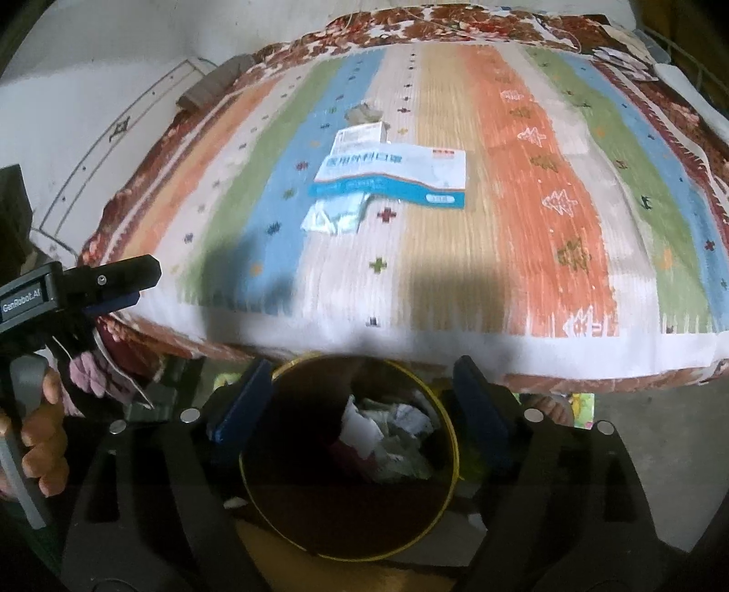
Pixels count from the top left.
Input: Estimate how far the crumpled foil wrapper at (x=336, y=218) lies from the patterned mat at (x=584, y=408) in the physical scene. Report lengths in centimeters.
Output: 54.1
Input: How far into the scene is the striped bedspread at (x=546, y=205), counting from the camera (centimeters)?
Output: 24.1
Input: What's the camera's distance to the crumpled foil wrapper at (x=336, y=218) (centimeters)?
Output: 28.2
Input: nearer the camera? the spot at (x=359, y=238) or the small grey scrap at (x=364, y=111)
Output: spot at (x=359, y=238)
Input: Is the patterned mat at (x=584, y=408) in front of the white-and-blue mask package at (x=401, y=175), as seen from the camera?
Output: nope
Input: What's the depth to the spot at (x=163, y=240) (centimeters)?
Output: 42.4
